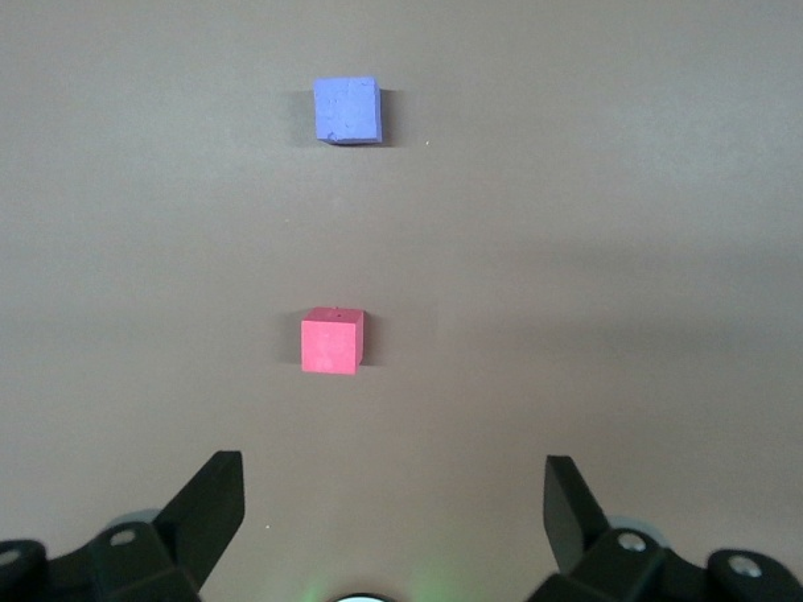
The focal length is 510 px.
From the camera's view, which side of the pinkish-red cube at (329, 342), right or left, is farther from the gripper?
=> left
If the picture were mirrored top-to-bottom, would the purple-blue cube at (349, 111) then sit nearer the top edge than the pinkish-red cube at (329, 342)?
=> no
